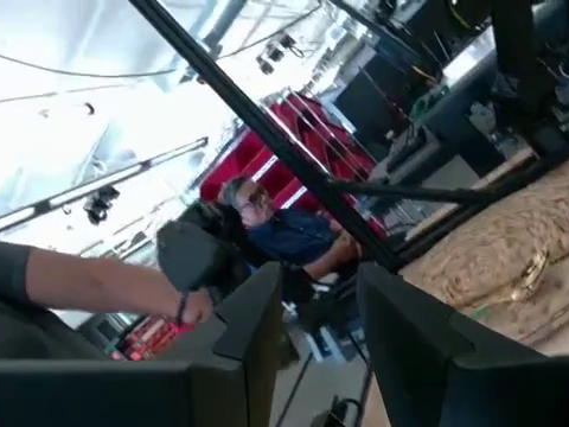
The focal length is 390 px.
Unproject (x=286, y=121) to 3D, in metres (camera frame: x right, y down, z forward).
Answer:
(0.014, -0.721, 3.016)

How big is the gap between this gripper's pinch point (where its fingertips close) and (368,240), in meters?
0.695

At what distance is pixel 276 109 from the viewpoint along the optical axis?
10.086 feet

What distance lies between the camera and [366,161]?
3.302 m

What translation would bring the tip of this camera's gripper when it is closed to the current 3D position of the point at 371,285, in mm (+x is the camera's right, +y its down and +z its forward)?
(9, -2, -19)

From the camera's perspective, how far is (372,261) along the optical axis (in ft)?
2.626

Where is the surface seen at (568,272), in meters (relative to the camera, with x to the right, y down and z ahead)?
(0.292, 0.060, 0.389)

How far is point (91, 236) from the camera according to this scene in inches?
164.81

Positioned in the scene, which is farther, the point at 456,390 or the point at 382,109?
the point at 382,109

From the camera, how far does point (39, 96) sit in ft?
9.911

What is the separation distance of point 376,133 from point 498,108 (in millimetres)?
3111

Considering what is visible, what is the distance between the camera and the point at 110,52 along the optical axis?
3.295 meters

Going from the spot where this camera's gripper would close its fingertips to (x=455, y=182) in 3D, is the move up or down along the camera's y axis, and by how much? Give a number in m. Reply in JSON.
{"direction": "up", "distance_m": 0.107}

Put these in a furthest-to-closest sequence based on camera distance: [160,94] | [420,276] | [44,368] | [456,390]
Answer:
1. [160,94]
2. [420,276]
3. [456,390]
4. [44,368]

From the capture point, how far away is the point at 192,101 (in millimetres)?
3745

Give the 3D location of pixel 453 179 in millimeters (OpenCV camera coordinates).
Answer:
(474, -95, 1073)

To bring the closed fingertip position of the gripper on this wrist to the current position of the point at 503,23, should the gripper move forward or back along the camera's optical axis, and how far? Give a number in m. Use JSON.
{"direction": "forward", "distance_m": 0.416}

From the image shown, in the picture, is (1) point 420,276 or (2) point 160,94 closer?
(1) point 420,276

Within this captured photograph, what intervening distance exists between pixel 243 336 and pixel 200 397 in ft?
0.094

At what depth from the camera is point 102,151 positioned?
3947 millimetres

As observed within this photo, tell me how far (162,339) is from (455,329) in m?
3.690

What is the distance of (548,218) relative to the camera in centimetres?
49.3

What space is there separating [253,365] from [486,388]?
0.033 m

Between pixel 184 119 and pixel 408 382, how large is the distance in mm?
3976

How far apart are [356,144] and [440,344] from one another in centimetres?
348.1

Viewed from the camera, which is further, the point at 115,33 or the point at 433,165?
the point at 115,33

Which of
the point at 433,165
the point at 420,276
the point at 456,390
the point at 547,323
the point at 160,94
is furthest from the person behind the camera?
the point at 160,94
